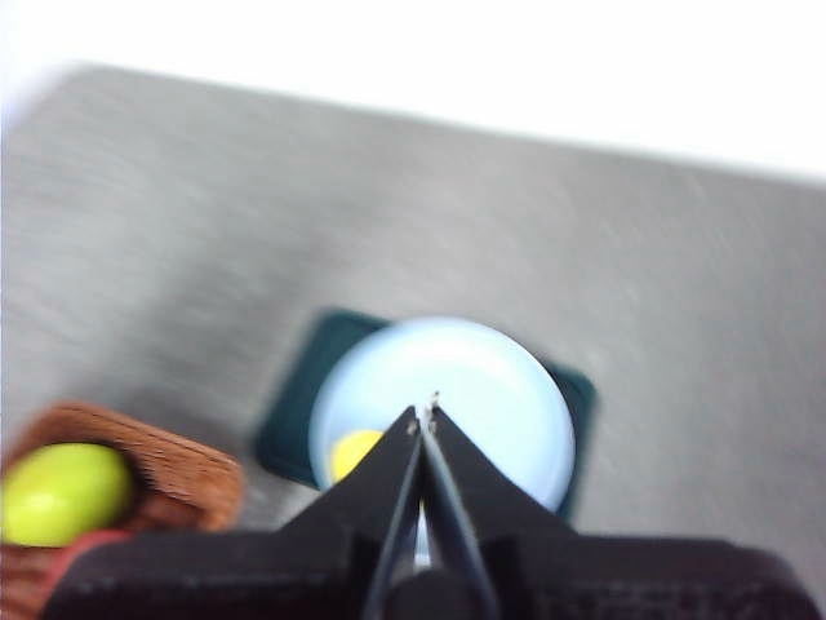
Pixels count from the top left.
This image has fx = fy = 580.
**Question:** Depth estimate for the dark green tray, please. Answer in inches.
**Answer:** 19.3 inches

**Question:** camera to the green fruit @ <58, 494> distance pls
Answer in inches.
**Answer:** 16.2 inches

